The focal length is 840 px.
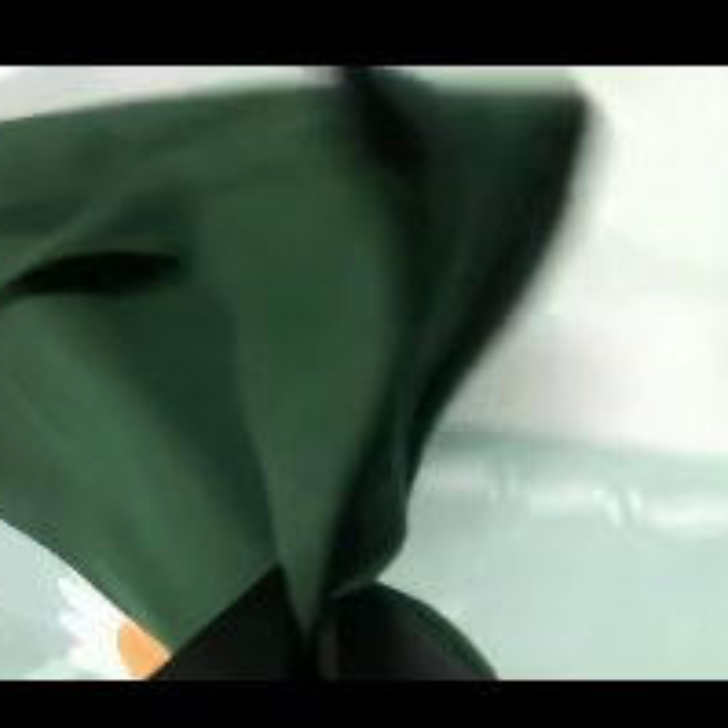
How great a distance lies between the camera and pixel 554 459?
25.5cm

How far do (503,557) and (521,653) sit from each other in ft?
0.117

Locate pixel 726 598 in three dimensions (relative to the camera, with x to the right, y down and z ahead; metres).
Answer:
(0.101, 0.066, 0.240)

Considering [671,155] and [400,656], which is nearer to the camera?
[400,656]

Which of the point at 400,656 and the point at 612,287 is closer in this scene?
the point at 400,656

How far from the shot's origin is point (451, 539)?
28.2 centimetres

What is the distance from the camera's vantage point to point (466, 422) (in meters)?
0.267

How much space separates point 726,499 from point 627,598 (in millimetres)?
45

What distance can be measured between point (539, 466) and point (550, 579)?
40 millimetres

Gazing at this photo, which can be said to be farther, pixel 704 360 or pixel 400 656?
pixel 704 360

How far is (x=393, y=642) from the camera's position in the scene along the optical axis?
0.467 feet

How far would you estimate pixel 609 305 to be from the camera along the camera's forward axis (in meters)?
0.231

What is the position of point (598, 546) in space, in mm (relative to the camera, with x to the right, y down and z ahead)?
(71, 55, 257)

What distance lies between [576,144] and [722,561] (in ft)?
0.396

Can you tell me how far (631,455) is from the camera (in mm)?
242

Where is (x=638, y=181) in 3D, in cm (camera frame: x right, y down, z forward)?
(6.7, -4.5, 21.7)

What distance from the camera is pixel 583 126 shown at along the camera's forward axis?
22.1 centimetres

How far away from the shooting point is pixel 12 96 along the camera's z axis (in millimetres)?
313

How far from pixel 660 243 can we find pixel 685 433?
52 mm

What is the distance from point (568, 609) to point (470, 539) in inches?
1.47

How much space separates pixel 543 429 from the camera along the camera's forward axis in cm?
25.3
